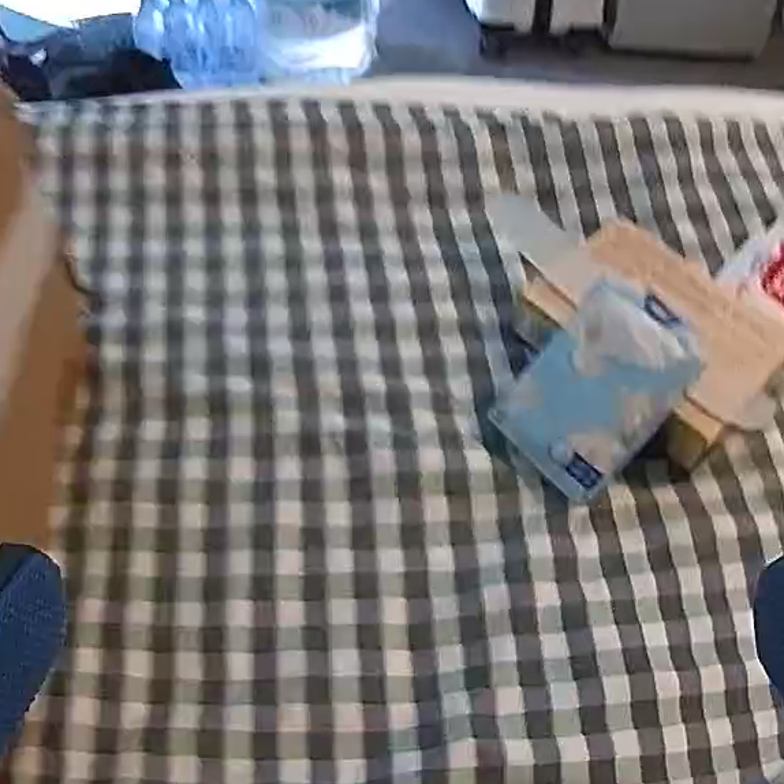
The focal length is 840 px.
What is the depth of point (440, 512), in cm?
30.8
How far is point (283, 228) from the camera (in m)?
0.393
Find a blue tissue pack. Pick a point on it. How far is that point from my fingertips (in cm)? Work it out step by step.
Where the fingertips would meet: pixel (405, 530), depth ~ 13.1 cm
Blue tissue pack: pixel (611, 373), depth ~ 29.7 cm
Forward = object depth - fingertip depth = 29.7 - 13.1 = 16.6 cm
Right of the fingertips ~ 7.4 cm
Down from the fingertips ~ -1.2 cm
Total distance = sqrt(forward**2 + right**2 + down**2) = sqrt(16.6**2 + 7.4**2 + (-1.2)**2) = 18.2 cm
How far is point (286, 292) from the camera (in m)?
0.371
